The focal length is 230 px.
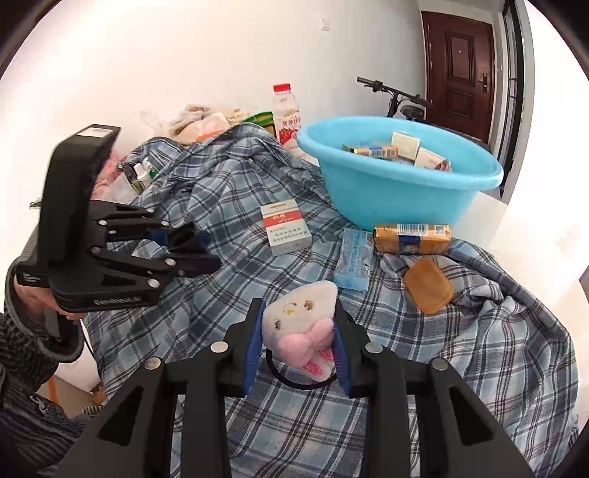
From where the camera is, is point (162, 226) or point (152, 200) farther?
point (152, 200)

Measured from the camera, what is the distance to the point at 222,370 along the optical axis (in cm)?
7.0

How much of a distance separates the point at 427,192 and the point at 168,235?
247 mm

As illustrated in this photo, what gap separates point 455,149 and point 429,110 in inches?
154.54

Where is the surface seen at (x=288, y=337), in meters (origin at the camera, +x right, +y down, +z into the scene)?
(-0.002, 0.040, 0.093)

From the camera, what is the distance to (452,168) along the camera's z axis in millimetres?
308

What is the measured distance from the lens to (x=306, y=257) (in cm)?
29.5

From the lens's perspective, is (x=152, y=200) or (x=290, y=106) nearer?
(x=152, y=200)

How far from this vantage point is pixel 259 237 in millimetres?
325

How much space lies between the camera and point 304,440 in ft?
0.46

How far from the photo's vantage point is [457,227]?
294 mm

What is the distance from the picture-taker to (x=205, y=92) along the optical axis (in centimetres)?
66.6

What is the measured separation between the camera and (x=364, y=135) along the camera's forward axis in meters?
0.38

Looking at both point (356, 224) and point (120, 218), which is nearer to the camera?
point (120, 218)

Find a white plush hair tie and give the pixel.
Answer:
(300,323)

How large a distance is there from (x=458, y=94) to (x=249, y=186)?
407.3cm

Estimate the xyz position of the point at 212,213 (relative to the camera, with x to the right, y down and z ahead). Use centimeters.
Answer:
(-11.9, -5.0, 32.1)

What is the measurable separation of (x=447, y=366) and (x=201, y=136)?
2.003 ft
